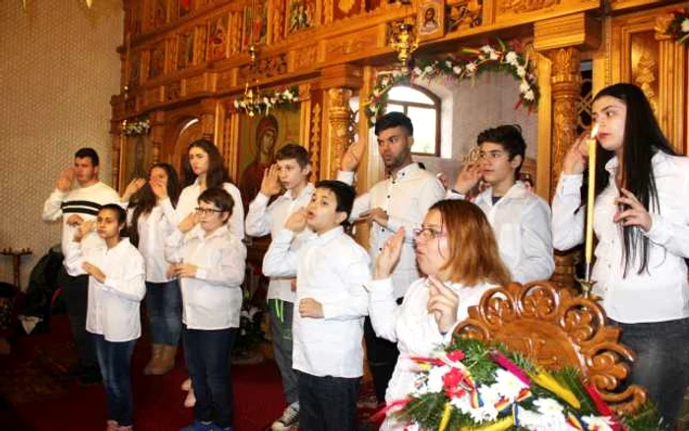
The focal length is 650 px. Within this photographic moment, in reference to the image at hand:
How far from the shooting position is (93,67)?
36.3 ft

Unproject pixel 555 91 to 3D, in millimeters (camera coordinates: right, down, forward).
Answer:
(1460, -861, 4504)

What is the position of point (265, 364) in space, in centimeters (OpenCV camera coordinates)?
(-78, 146, 640)

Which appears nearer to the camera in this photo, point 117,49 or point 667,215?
point 667,215

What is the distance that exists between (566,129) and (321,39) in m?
2.98

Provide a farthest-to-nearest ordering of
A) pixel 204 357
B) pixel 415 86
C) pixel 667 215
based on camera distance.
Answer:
pixel 415 86 → pixel 204 357 → pixel 667 215

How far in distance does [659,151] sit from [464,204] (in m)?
0.79

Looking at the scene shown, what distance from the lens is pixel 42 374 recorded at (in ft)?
19.8

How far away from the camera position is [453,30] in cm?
521

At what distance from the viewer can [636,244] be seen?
244cm

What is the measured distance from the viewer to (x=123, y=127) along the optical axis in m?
10.7

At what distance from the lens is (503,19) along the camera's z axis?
481 centimetres

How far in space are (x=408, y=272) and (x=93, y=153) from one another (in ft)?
10.7

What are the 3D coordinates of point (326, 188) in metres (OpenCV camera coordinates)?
(-0.10, -0.14, 3.45)

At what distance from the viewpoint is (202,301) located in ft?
13.1

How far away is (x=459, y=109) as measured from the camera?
8703mm

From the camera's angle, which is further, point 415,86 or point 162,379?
point 415,86

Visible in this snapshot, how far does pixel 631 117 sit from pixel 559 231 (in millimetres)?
612

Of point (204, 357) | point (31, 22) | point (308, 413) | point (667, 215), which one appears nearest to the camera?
point (667, 215)

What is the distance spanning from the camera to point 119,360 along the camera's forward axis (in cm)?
407

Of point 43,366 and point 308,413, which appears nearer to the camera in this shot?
point 308,413

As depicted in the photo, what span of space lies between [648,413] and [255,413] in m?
3.72

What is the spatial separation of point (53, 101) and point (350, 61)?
6592 mm
